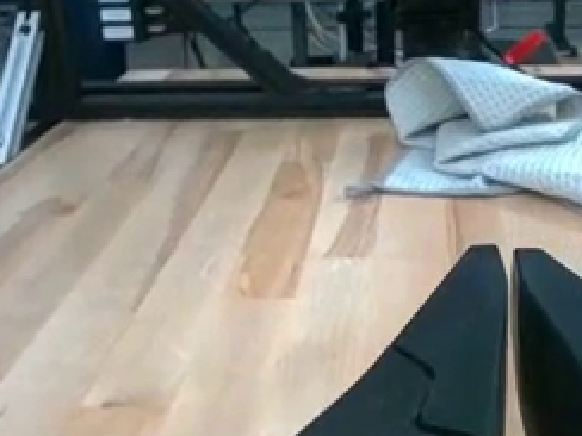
Query: Find the distance between the point at column 98, row 258 and the point at column 370, row 158. (Unit: inches)
Result: 9.1 inches
Query: The point at column 27, row 172 vs the point at column 378, row 282: is the first one nearer the camera? Reply YES or NO.
Result: NO
Query: Can you estimate how far the point at column 27, row 172 is from the point at column 308, row 353? (Unit: inches)
Result: 14.1 inches
Query: What's the depth to the point at column 48, row 382? (Unit: inches)
Result: 16.3 inches
Query: Camera distance of the point at column 308, row 353? (Unit: inches)
Result: 16.2 inches
Query: Between the point at column 98, row 258 and the point at column 370, row 158, how much farther out is the latter? (Unit: inches)
Result: 4.7 inches
